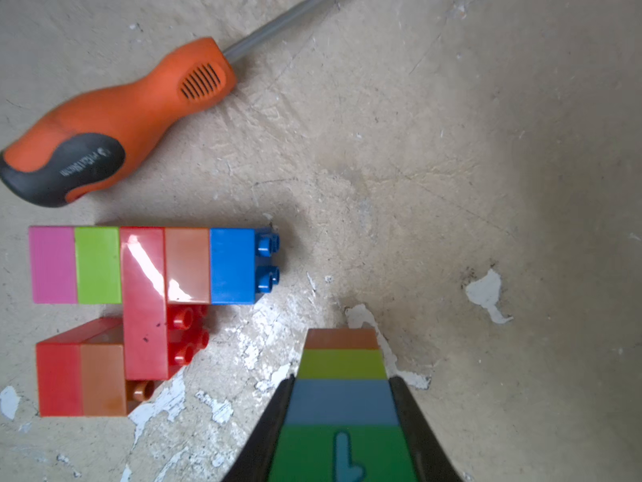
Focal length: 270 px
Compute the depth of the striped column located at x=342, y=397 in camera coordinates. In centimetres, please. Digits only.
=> 8.0
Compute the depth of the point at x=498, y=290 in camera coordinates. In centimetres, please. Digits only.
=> 14.6
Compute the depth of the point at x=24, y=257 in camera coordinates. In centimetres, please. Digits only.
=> 15.7
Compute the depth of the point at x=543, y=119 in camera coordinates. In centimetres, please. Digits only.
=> 13.9
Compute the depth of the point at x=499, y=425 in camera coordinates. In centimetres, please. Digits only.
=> 15.1
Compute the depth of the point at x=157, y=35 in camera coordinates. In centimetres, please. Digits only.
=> 14.6
